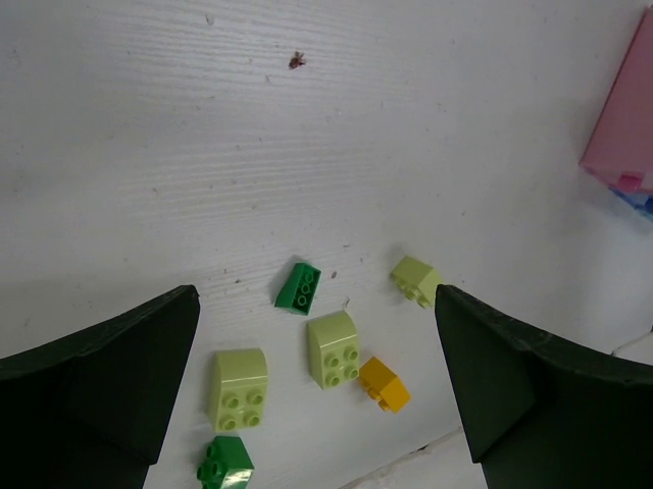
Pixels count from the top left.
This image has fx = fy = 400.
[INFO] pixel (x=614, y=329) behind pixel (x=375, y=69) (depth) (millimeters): 286
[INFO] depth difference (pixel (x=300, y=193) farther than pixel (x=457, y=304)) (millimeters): 132
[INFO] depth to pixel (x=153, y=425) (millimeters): 114
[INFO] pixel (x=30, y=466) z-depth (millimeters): 70
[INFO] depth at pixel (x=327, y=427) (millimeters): 326
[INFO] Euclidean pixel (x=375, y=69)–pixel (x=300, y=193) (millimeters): 95
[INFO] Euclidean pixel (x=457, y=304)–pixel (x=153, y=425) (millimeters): 98
